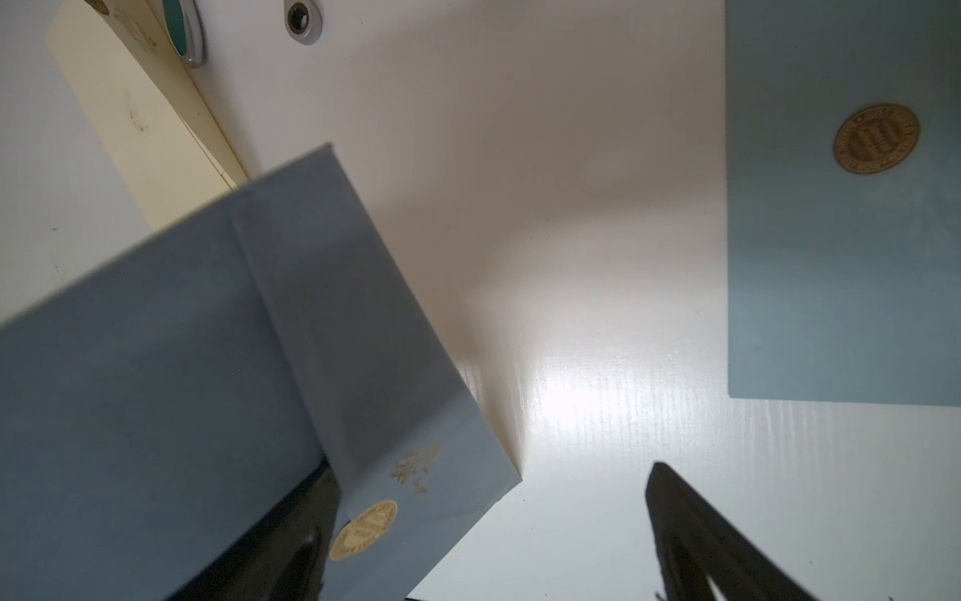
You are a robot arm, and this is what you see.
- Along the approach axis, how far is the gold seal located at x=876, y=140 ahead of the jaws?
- around 100 mm
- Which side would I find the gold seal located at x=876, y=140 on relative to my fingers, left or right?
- right
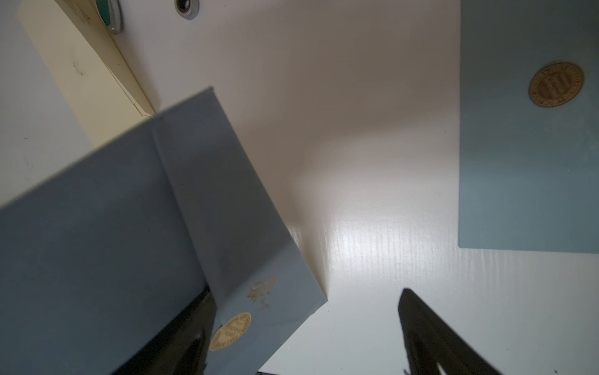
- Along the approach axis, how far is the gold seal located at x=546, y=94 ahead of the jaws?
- around 97 mm
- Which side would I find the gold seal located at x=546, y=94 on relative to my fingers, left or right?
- right
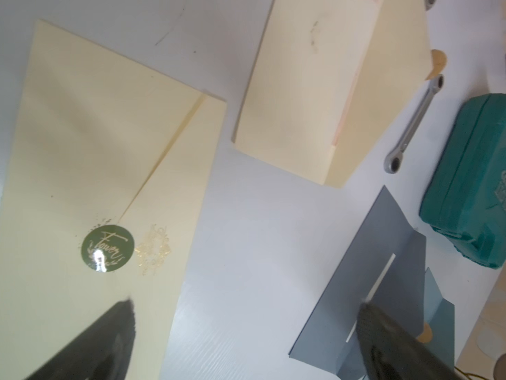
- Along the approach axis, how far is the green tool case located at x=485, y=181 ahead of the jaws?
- around 208 mm
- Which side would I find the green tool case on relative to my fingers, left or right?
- right
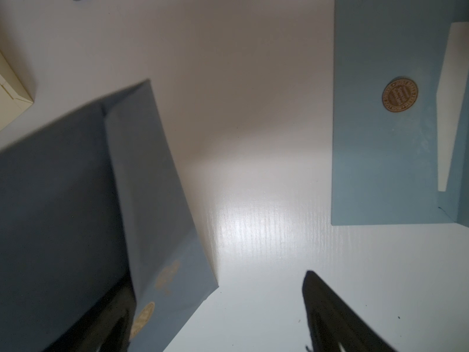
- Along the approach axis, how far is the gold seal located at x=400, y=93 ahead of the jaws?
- around 126 mm
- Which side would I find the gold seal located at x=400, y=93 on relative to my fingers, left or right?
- right
